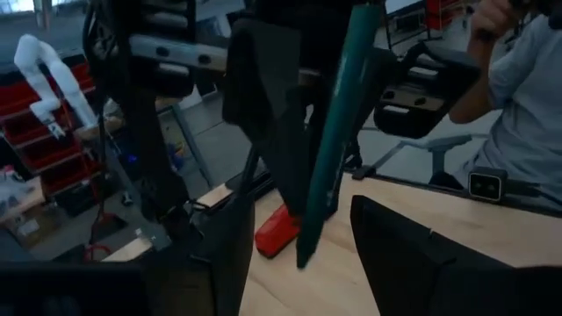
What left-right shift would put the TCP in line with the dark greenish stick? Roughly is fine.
11 millimetres right, roughly.
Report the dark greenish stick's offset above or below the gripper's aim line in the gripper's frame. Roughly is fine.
Go 53 millimetres up.
